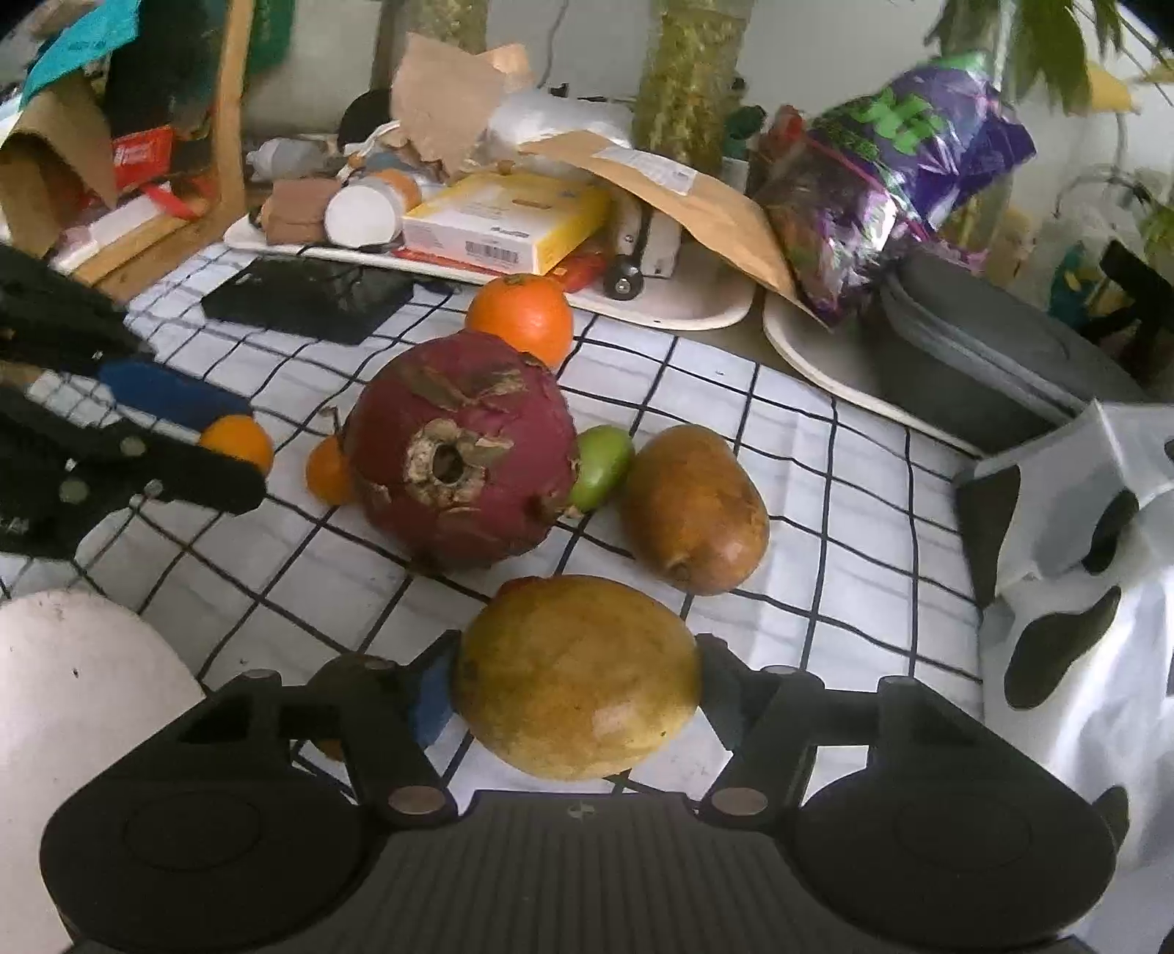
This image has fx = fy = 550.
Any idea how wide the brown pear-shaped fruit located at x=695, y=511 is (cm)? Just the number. 4.8
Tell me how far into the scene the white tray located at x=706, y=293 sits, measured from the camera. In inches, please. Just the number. 12.7
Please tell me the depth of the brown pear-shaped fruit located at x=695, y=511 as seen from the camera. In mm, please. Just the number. 173
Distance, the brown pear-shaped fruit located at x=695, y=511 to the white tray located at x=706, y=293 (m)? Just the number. 0.208
